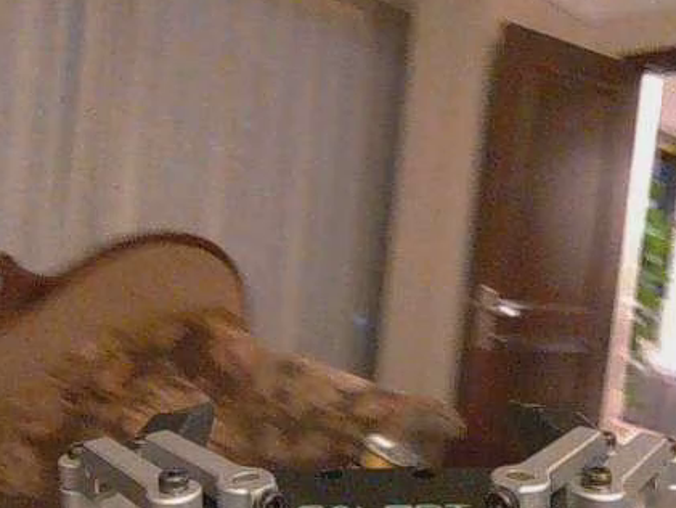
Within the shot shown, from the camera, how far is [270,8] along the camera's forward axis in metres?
2.999

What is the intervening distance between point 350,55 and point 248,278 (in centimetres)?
130.0

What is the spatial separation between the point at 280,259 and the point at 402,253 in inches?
24.82

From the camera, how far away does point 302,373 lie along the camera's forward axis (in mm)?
1888

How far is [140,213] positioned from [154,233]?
63.3 centimetres

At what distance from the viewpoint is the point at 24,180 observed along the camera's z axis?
2337mm

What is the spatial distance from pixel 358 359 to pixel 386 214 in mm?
814

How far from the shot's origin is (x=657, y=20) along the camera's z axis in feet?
9.117

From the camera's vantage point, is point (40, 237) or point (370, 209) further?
point (370, 209)

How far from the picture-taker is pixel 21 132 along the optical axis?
2317 mm

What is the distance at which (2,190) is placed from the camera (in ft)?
7.516

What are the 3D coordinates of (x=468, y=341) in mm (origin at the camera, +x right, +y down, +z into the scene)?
(514, 348, 2513)

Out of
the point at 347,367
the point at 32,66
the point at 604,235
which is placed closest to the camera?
the point at 32,66

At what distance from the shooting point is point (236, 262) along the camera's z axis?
9.685 ft

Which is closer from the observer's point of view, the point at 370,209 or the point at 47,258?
the point at 47,258

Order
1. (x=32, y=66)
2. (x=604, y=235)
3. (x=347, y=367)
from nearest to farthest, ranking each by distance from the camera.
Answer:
1. (x=32, y=66)
2. (x=604, y=235)
3. (x=347, y=367)

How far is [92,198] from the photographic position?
2.511 meters

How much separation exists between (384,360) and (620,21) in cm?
188.1

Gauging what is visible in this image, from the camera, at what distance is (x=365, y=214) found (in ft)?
11.278

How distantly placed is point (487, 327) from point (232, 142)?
1.393 metres

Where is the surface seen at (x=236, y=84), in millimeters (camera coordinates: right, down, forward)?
(-461, -770, 2894)

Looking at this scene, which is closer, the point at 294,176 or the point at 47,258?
the point at 47,258

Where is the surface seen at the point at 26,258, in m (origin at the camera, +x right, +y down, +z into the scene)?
(-1.168, 0.015, 2.351)
